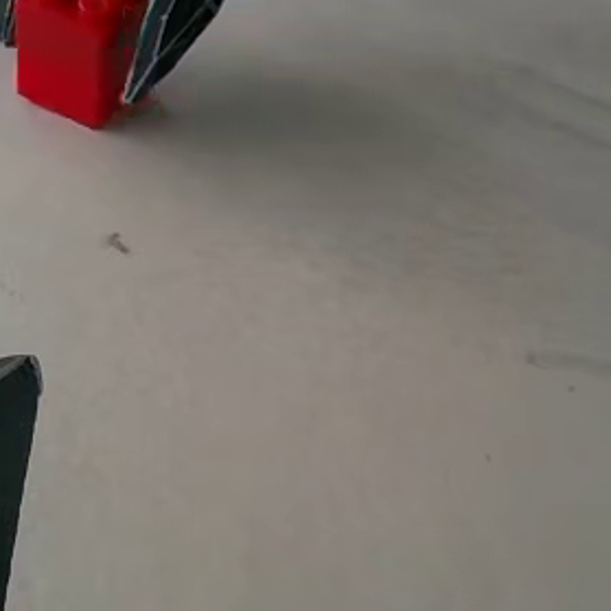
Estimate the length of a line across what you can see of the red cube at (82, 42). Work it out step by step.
True size ≈ 3.6 cm
Opposite edges: (17, 25), (131, 55)
Apparent size = √((131 − 17)² + (55 − 25)²) = 118 px
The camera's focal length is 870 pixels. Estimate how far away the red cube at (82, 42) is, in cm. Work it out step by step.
Depth = focal length × true size ÷ apparent size = 870 × 3.6 ÷ 118 = 26.5 cm
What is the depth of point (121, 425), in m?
0.20
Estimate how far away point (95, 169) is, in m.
0.27
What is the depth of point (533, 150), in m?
0.31
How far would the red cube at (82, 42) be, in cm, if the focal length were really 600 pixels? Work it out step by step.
Depth = focal length × true size ÷ apparent size = 600 × 3.6 ÷ 118 = 18.3 cm
